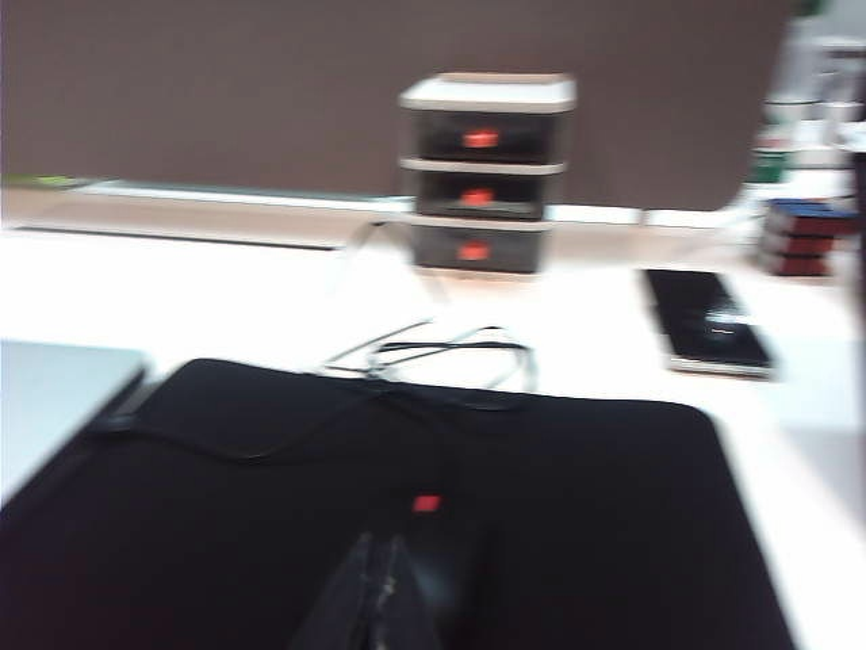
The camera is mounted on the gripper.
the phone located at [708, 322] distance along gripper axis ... 34.3 cm
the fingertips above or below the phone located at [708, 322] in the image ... Below
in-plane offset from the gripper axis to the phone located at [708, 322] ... Right by 20.5 cm / down by 16.4 cm
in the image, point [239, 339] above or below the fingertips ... Above
